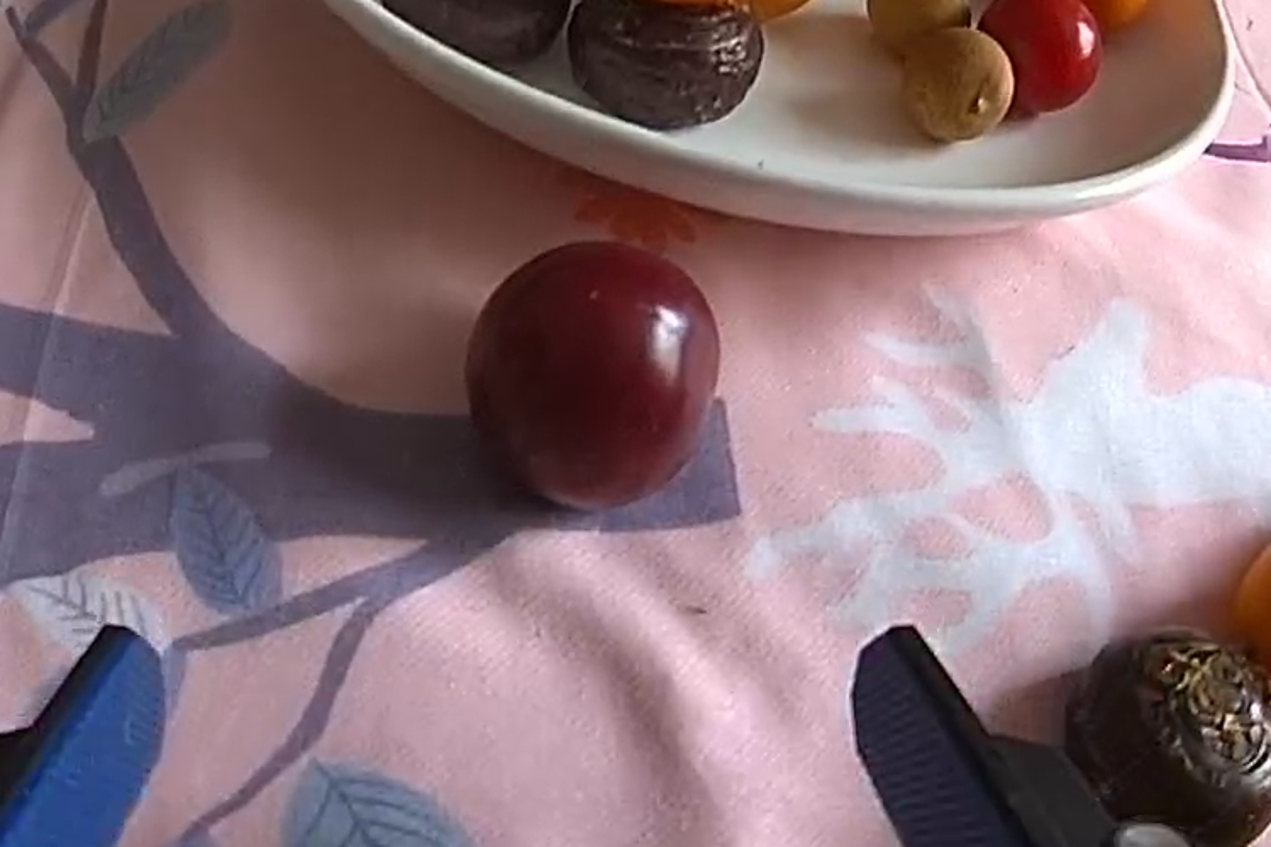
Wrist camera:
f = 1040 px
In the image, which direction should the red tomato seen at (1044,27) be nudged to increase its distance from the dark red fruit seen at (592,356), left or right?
right
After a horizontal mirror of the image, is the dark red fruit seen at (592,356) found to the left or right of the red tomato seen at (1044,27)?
right
